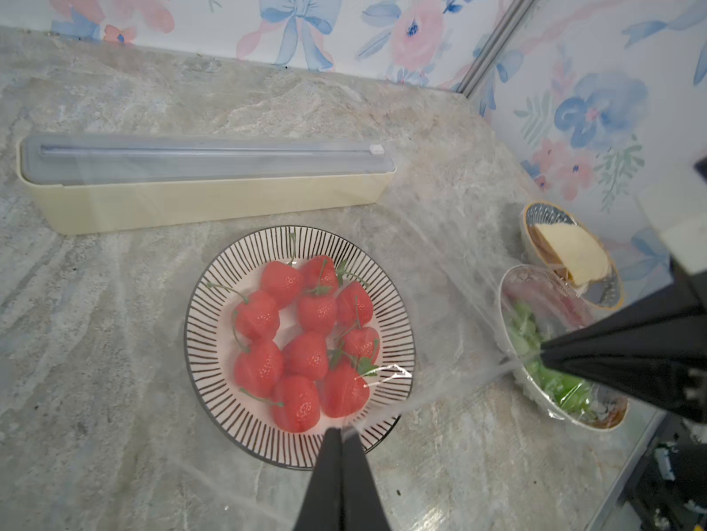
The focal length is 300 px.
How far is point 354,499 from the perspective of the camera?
64 millimetres

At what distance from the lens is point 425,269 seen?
402 millimetres

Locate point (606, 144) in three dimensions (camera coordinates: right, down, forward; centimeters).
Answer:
(51.4, -23.2, 63.1)

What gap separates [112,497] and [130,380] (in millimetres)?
68

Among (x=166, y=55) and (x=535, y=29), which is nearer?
(x=166, y=55)

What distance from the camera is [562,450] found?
34.4cm

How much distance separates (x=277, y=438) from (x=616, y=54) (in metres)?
0.84

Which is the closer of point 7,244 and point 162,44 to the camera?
point 7,244

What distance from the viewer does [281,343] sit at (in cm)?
25.2

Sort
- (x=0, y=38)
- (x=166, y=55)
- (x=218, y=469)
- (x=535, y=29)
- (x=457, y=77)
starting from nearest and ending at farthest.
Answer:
(x=218, y=469)
(x=0, y=38)
(x=166, y=55)
(x=535, y=29)
(x=457, y=77)

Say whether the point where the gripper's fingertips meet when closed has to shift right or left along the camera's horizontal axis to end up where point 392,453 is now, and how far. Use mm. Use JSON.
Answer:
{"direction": "right", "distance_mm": 38}

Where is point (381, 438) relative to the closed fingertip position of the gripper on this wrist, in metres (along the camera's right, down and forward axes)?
(0.025, 0.077, 0.141)

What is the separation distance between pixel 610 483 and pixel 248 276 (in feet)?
1.51

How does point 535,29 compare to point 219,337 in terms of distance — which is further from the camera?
point 535,29

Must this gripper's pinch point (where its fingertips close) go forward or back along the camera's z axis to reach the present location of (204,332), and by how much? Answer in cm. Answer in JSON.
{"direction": "forward", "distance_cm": 12.6}

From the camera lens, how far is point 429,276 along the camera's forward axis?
397mm

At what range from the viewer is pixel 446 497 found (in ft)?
0.87

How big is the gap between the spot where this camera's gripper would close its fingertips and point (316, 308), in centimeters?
17.0

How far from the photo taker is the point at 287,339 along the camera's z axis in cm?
25.5

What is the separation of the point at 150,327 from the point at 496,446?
0.35 metres

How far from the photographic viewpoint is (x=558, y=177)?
2.304ft

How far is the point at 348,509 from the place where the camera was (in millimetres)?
62

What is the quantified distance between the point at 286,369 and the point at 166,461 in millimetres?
98

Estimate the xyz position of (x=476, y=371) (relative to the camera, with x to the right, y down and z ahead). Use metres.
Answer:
(0.141, 0.115, 0.350)

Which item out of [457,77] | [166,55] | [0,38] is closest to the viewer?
[0,38]

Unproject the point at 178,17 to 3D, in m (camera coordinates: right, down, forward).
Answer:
(-0.252, -0.332, 0.419)

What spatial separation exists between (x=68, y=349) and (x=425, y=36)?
76.8 centimetres
